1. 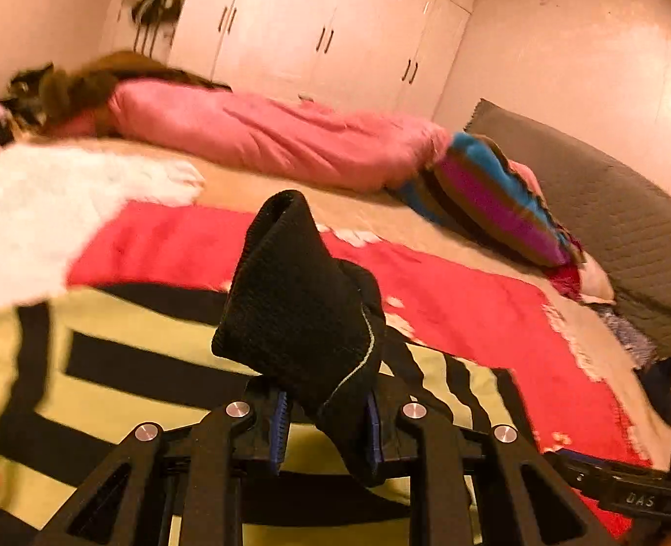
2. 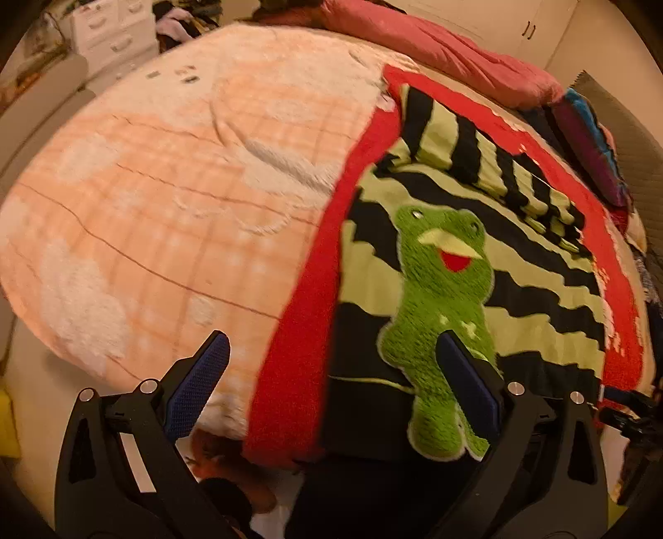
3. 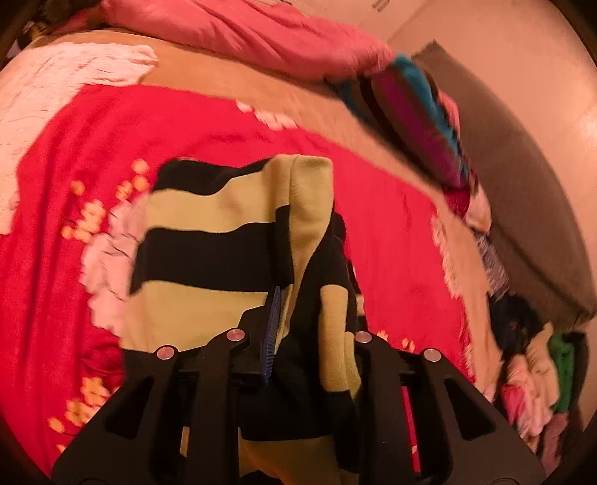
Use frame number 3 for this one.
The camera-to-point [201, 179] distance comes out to eighteen centimetres.
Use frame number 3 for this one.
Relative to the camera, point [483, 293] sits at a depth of sixty centimetres.
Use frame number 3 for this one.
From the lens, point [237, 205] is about sixteen centimetres away.
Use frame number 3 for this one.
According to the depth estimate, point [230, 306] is thirteen centimetres from the camera.
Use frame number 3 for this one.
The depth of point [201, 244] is fourteen centimetres.
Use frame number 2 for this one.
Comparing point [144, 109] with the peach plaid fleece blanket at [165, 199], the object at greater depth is point [144, 109].
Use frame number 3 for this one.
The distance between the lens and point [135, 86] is twenty-three centimetres.
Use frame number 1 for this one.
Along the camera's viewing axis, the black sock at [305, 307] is eight centimetres out.
